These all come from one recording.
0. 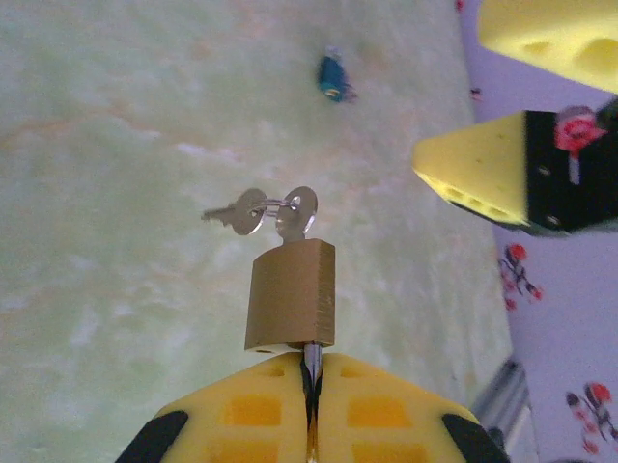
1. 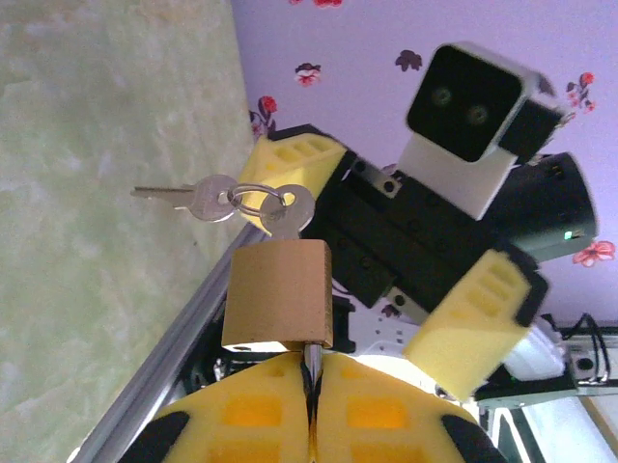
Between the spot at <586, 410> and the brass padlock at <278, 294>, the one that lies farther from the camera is the spot at <586, 410>.
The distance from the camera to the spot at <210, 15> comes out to 0.482 meters.
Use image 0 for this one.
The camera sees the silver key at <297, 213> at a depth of 0.102 meters.
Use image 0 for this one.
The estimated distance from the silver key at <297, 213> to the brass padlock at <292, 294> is 0.026 meters.
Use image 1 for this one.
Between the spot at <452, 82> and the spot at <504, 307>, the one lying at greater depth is the spot at <452, 82>.
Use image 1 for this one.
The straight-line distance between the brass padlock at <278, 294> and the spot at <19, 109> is 0.216 meters.
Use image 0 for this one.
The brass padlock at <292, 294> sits 0.085 meters from the camera.
